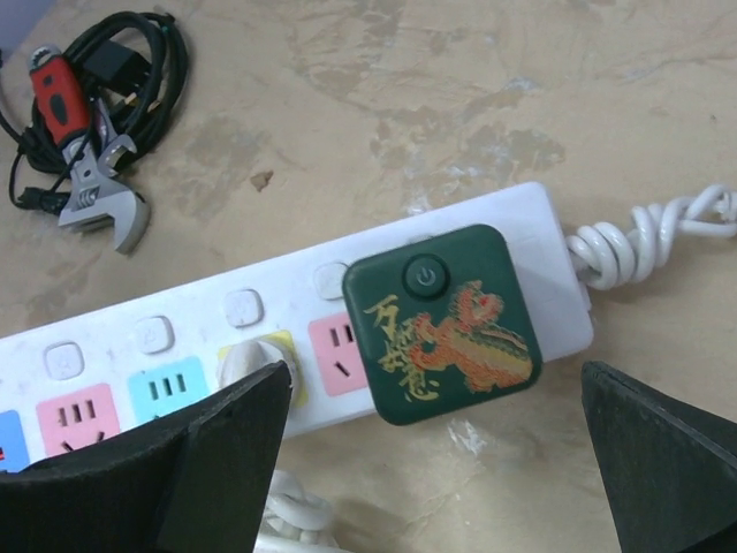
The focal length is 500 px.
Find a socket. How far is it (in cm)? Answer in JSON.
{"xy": [78, 415], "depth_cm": 21.6}
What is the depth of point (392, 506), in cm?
24.1
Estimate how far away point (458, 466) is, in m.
0.239
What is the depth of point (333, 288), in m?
0.217
